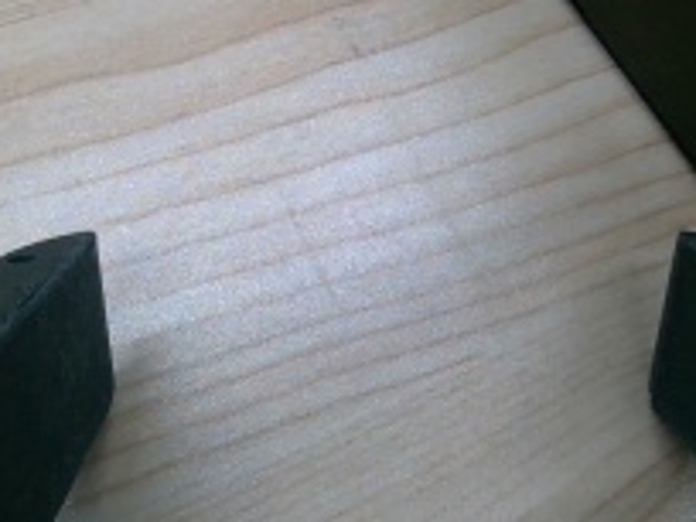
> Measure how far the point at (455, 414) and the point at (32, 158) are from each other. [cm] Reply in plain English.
Somewhere around 7.7 centimeters.
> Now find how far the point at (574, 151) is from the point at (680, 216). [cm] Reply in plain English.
~1.9 centimeters
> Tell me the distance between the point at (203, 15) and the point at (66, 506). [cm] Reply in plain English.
Roughly 8.5 centimeters in a straight line.
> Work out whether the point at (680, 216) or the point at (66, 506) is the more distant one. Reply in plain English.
The point at (680, 216) is more distant.
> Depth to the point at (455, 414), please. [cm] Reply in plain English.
The depth is 10.0 centimeters.
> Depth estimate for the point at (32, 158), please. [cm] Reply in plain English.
That's 11.8 centimeters.
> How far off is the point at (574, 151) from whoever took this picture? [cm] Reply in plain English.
12.1 centimeters, roughly.
